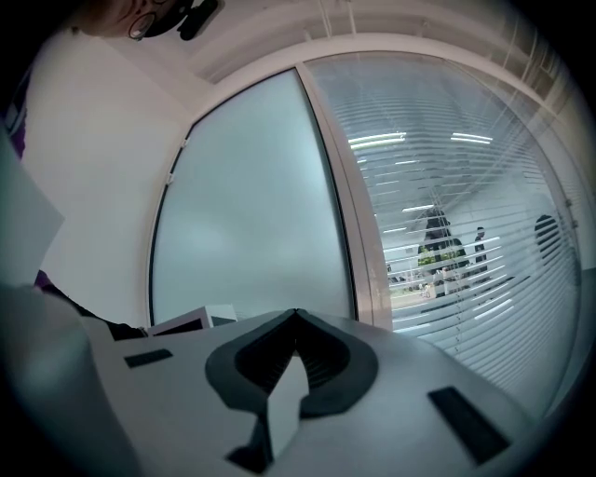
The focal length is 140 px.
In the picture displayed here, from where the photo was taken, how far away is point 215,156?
1.731ft

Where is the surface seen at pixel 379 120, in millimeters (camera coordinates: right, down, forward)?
(214, -318, 269)

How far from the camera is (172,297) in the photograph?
45.1 centimetres

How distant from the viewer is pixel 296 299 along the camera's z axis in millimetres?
284

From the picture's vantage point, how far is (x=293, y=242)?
311 mm

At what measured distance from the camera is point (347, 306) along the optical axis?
0.246 metres

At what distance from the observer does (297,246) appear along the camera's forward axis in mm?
307

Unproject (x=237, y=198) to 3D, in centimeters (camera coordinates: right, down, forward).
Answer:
(-18.8, -13.3, 40.5)

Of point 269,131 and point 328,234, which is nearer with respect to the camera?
point 328,234

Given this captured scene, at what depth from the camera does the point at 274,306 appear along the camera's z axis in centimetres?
29.6

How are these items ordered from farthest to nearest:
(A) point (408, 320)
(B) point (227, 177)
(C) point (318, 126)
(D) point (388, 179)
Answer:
1. (B) point (227, 177)
2. (C) point (318, 126)
3. (D) point (388, 179)
4. (A) point (408, 320)

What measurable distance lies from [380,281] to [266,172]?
0.395 metres

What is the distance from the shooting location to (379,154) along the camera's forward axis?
0.853ft

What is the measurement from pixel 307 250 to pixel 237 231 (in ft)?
0.700

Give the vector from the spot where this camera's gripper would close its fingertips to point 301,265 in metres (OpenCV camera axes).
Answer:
(0.014, -0.001, 0.189)

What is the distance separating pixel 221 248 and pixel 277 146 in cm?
36.2

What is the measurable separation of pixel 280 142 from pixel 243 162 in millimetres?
148

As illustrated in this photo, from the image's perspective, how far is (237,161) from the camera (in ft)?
1.487

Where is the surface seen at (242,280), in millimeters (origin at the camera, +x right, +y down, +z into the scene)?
(-141, 100, 338)

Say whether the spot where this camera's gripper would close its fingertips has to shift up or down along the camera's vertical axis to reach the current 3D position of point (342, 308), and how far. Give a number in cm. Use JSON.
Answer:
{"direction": "down", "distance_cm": 7.6}

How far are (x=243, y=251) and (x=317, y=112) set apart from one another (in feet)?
1.580

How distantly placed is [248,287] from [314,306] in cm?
16.9

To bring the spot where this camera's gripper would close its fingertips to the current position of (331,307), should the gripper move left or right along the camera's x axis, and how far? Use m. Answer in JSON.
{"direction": "right", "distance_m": 0.074}

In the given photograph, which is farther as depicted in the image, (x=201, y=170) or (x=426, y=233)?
(x=201, y=170)

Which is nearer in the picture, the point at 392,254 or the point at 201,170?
the point at 392,254

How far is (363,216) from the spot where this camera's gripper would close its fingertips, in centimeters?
21.1

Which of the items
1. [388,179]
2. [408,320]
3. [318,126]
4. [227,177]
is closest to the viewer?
[408,320]
